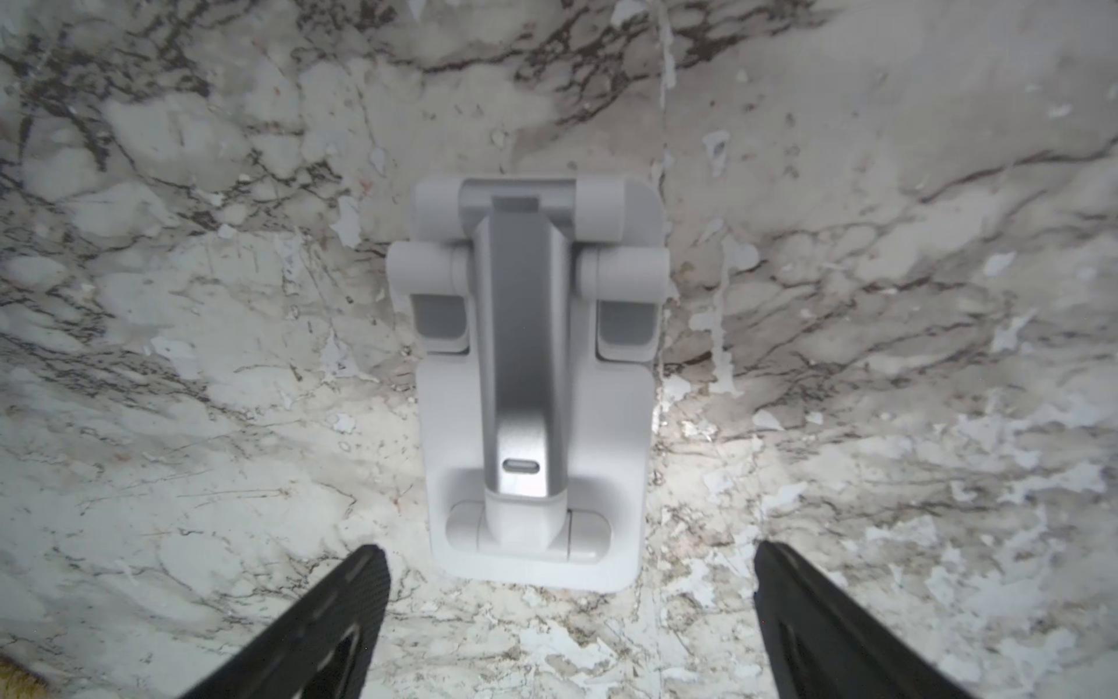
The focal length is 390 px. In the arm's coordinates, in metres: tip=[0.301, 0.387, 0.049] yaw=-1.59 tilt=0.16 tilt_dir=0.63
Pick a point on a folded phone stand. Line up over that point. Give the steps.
Folded phone stand: at (531, 388)
Spot straight below the gripper: (567, 542)
Offset right in the image ≈ -0.009 m
Offset up in the image ≈ 0.041 m
Image right, in the arm's axes = (cos(yaw), sin(yaw)) = (cos(-1.59), sin(-1.59)) = (-0.019, -1.000)
Image up, in the arm's axes = (-sin(yaw), cos(yaw)) = (1.000, -0.019)
Move = offset right · image right + offset up · image up = -0.009 · (-0.019, -1.000) + 0.041 · (1.000, -0.019) = (0.041, 0.008) m
Target = tip + move = (0.301, 0.387) + (0.041, 0.008) = (0.342, 0.395) m
Distance to move = √(0.041² + 0.008²) = 0.042 m
Lined up before the move (within 0.02 m)? 0.042 ≥ 0.02, so no
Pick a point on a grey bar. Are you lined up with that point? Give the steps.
Grey bar: at (523, 338)
Spot straight below the gripper: (567, 542)
Offset right in the image ≈ -0.010 m
Offset up in the image ≈ 0.052 m
Image right, in the arm's axes = (cos(yaw), sin(yaw)) = (cos(-1.59), sin(-1.59)) = (-0.019, -1.000)
Image up, in the arm's axes = (-sin(yaw), cos(yaw)) = (1.000, -0.019)
Move = offset right · image right + offset up · image up = -0.010 · (-0.019, -1.000) + 0.052 · (1.000, -0.019) = (0.052, 0.009) m
Target = tip + move = (0.301, 0.387) + (0.052, 0.009) = (0.353, 0.396) m
Distance to move = √(0.052² + 0.009²) = 0.053 m
Lined up (within 0.02 m)? 0.053 ≥ 0.02, so no
